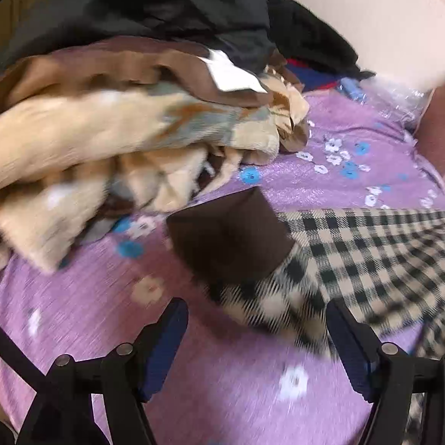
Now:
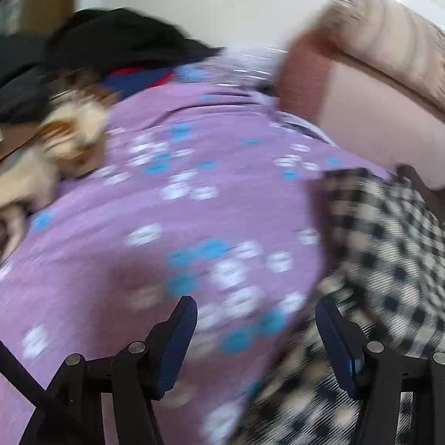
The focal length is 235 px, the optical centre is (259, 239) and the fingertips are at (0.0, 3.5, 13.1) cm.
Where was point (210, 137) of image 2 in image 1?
[380, 162]
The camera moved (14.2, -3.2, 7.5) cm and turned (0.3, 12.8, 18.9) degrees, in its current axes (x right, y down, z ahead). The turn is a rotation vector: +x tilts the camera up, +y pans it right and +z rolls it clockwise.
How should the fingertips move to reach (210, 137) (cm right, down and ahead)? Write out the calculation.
Match in image 1: (380, 162)
Lens distortion: too large to triangulate
Estimated depth ~ 30.1 cm
Right of the camera ~ -6.8 cm
Down from the camera ~ -14.2 cm
Offset = (right, down, depth) - fingertips = (-6.8, -14.2, 30.1) - (0.0, 3.5, 13.1) = (-6.8, -17.7, 17.0) cm
Between the fingers? no
